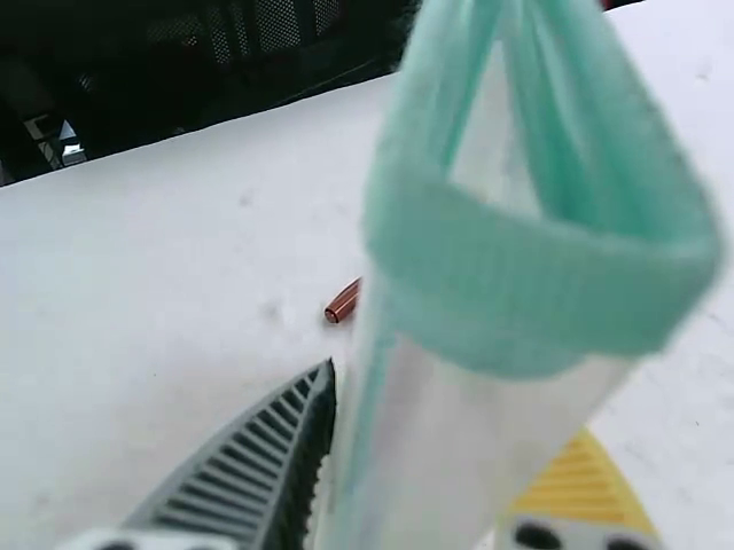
Point x=265, y=379 lies at roughly 28 centimeters from the camera.
Point x=234, y=79 is at a depth of 62 centimeters.
The photo places point x=282, y=201 at a depth of 38 centimeters.
